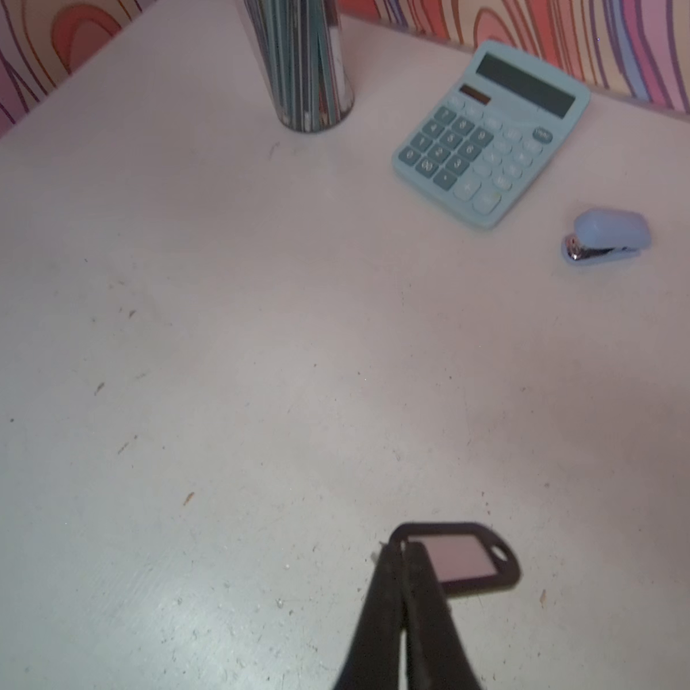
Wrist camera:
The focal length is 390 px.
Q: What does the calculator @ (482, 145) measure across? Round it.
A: About 16 centimetres
